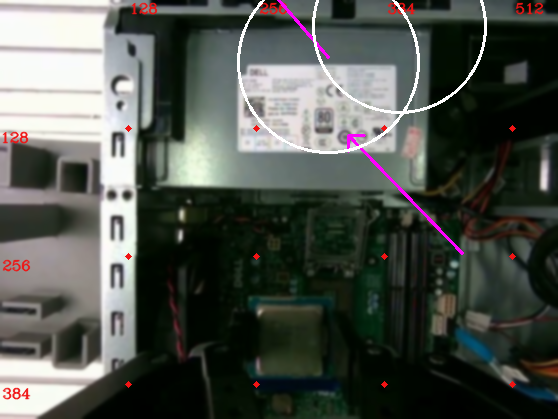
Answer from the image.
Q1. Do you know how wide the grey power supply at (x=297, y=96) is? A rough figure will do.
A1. The grey power supply at (x=297, y=96): about 8 cm.

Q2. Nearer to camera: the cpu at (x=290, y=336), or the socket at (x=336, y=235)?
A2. The cpu sits closer.

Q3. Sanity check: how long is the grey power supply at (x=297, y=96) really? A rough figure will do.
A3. close to 12 cm

